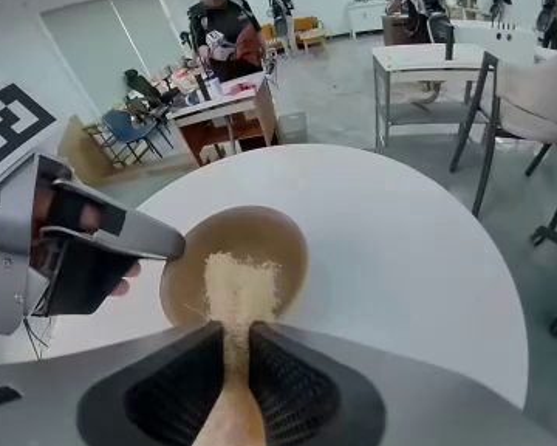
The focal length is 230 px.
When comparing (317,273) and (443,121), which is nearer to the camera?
(317,273)

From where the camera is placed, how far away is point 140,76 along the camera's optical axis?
3.134 meters

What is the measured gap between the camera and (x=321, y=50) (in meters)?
4.173

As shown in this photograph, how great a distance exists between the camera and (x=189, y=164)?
1.926m

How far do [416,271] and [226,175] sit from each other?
27.6 cm

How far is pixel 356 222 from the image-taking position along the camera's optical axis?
0.756 feet

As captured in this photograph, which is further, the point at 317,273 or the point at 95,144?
the point at 95,144

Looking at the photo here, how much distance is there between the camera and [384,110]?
1.248 meters

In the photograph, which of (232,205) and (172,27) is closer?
(232,205)

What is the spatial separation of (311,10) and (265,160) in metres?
6.074

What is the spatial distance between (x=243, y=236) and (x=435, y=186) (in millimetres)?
204

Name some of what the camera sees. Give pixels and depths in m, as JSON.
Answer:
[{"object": "bowl", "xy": [276, 233], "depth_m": 0.185}]

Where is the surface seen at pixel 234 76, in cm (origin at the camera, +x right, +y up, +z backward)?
(-28.4, 103.0, -144.3)

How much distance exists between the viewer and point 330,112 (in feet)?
7.755

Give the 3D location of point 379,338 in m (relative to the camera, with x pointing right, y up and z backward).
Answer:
(0.074, -0.081, -0.156)

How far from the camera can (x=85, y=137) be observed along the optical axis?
2.244 m

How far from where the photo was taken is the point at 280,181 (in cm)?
30.1

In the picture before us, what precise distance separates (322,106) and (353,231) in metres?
2.662
